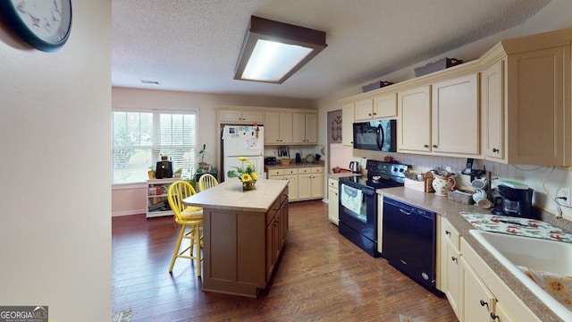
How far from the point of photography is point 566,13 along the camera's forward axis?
4.95 ft

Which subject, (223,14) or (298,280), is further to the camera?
(298,280)

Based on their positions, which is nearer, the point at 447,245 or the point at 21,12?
the point at 21,12

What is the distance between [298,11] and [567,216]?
7.92 ft

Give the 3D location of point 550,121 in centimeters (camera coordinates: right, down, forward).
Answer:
(178, -27, 149)

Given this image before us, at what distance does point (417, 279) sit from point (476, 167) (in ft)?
4.23

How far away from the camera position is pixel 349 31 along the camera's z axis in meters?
2.10

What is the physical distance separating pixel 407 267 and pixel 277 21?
271 cm

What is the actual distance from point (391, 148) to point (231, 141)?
118 inches

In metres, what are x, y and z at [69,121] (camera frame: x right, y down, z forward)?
(-0.81, -0.15, 0.82)

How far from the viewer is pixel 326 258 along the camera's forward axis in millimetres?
2756

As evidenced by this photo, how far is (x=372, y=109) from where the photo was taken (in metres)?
3.23

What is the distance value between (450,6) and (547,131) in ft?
3.73

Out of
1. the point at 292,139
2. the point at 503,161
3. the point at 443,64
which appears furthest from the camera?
the point at 292,139

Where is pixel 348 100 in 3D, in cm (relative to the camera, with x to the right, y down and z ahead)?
(104, -101, 370)

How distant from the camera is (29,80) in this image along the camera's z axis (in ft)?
2.12

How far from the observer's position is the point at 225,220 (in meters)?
2.06

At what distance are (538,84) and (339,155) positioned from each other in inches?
136

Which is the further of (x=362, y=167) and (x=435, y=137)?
(x=362, y=167)

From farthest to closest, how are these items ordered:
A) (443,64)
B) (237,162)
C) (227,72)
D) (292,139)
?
(292,139), (237,162), (227,72), (443,64)

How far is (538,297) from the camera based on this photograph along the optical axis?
901mm

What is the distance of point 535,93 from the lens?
1.52m

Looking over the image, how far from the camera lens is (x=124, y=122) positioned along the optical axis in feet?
14.3
